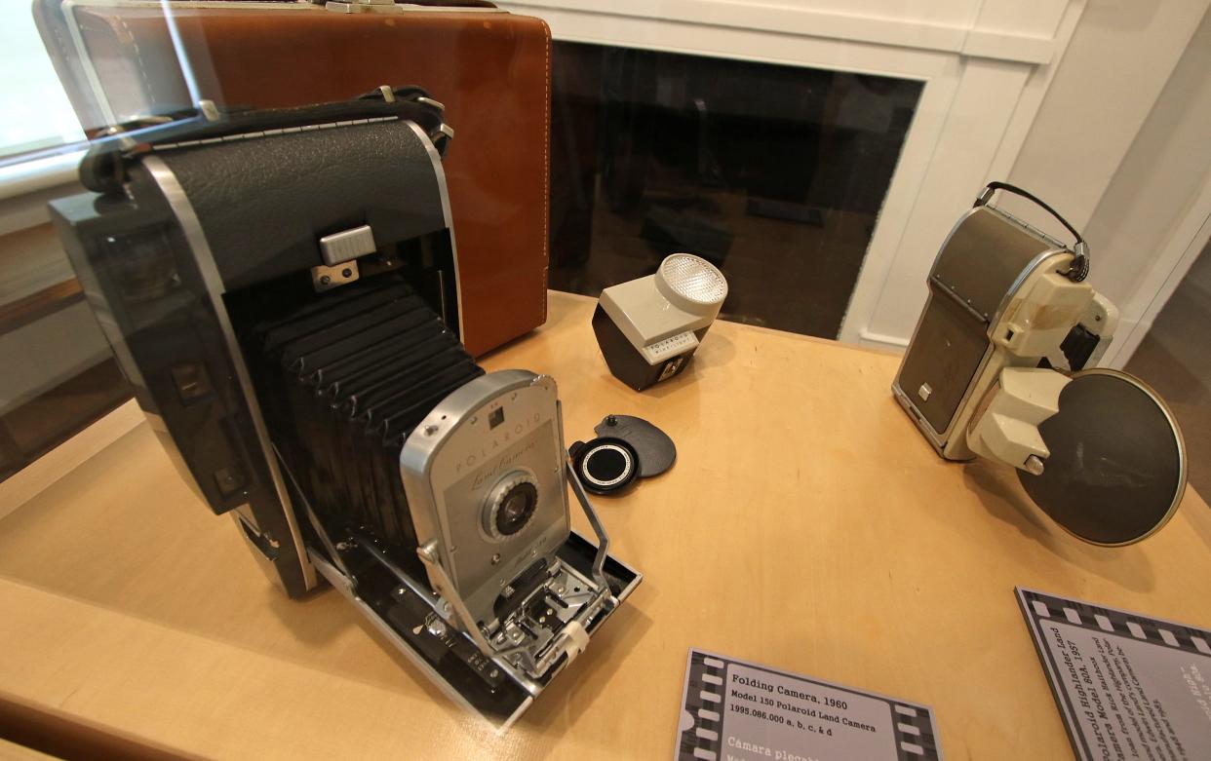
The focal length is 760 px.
Query: Taking 150 millimeters as the threshold, is the camera bellows seen at (356, 399) beyond it from the camera? Reply YES or NO.
Result: YES
Query: Find the depth of the spot at (399, 620). Report lengths in mm.
Result: 350 millimeters
Query: how far away is the spot at (177, 141) from the camera bellows seen at (356, 399)
Report lengths in mm.
Result: 121 millimeters
Query: What's the depth to the spot at (1102, 426)? Report lengths in mm.
Result: 411 millimeters
Query: How much is the distance from the spot at (1102, 426) to the spot at (399, 620)? Report lengths in mm.
Result: 380 millimeters
Query: Report the depth value at the spot at (177, 141). Report lengths in mm.
Result: 294 millimeters
